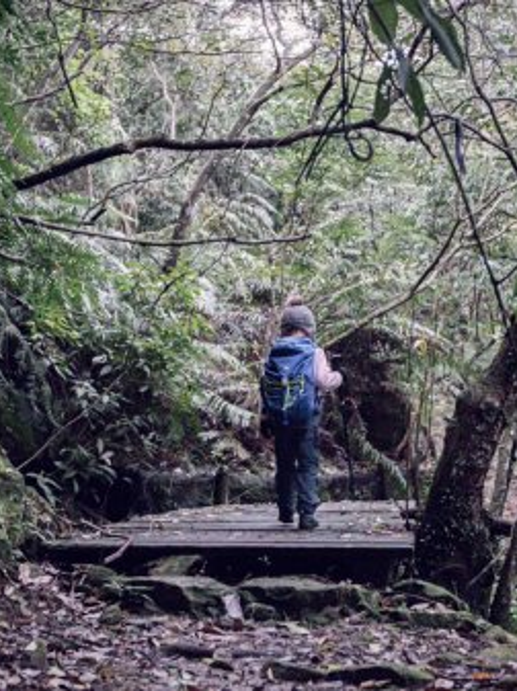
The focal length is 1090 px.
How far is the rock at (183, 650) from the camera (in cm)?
522.3
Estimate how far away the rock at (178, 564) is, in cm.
726.6
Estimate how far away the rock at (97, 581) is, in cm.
672.5
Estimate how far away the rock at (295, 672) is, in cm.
480.1
